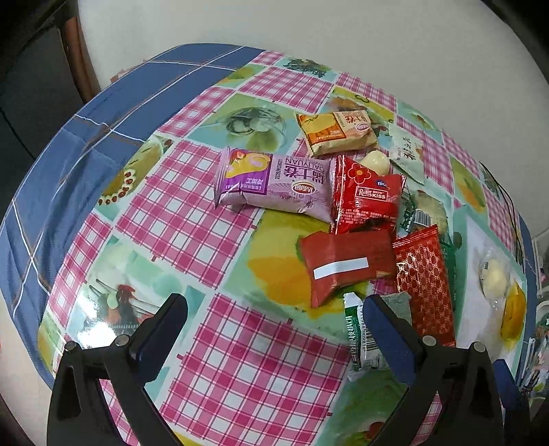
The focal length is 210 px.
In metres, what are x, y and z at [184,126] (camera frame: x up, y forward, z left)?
(0.138, 0.222, 0.112)

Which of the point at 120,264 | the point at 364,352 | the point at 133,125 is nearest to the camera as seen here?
the point at 364,352

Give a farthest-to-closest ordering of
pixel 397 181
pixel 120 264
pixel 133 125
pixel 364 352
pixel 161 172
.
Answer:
pixel 133 125
pixel 161 172
pixel 397 181
pixel 120 264
pixel 364 352

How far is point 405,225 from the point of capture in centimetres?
19.9

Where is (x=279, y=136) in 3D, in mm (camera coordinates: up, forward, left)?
(118, 229, -8)

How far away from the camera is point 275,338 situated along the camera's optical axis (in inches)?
5.84

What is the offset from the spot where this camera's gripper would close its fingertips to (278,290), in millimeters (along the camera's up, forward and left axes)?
(-8, 33, -4)

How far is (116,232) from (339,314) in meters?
0.217

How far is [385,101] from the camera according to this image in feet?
0.978

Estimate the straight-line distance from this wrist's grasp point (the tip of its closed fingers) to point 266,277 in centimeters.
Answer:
3.6

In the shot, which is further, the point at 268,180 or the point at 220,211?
the point at 220,211

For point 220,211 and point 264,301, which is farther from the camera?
point 220,211

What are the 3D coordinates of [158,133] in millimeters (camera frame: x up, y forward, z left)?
(128, 213, 145)

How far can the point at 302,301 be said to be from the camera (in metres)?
0.162

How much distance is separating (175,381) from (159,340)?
9.2cm

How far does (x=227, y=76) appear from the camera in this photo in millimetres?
279

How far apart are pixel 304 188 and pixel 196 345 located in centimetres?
15.0

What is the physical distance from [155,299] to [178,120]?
219 millimetres

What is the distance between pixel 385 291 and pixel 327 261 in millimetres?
76

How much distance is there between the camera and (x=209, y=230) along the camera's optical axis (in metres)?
0.176

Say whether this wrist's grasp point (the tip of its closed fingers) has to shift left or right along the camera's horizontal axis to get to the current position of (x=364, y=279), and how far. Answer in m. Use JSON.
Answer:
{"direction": "right", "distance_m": 0.071}

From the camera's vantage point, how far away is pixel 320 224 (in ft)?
0.626

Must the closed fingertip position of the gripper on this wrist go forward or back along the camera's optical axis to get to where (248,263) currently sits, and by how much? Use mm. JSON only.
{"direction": "forward", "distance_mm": 38}

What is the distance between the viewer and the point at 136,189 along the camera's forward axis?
0.182 metres

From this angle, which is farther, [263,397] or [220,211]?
[220,211]

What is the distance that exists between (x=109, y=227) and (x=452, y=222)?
424 millimetres

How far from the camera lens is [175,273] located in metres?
0.158
